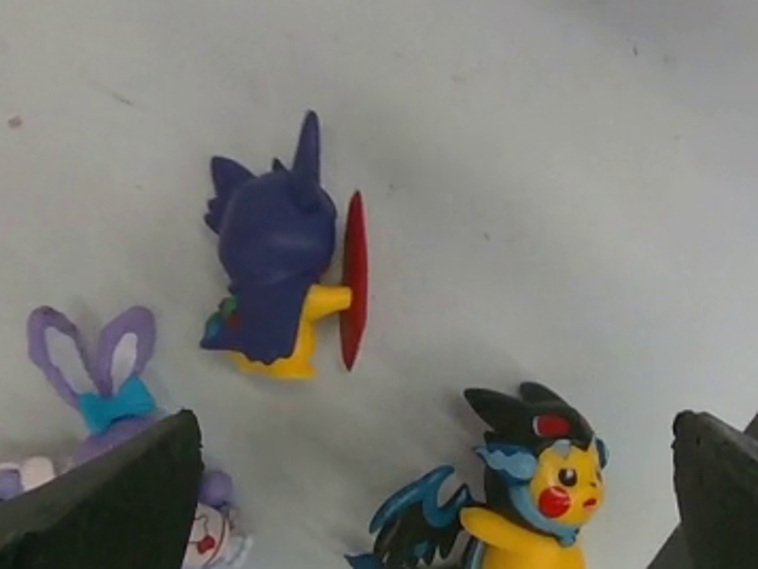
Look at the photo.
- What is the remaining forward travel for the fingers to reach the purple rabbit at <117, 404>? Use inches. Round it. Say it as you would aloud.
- two inches
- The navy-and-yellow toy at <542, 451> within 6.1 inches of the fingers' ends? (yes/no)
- yes
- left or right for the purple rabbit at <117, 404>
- left
